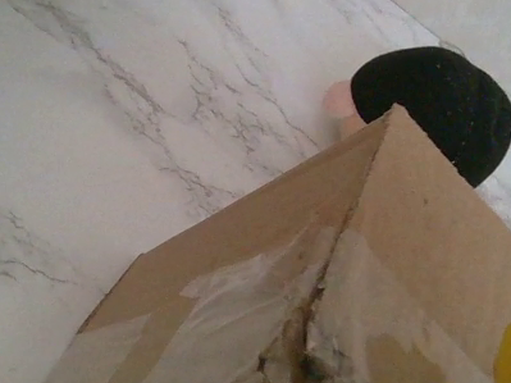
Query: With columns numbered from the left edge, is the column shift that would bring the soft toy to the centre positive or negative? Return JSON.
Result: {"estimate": "negative"}
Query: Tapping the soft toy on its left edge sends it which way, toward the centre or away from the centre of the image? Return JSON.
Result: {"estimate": "away from the centre"}
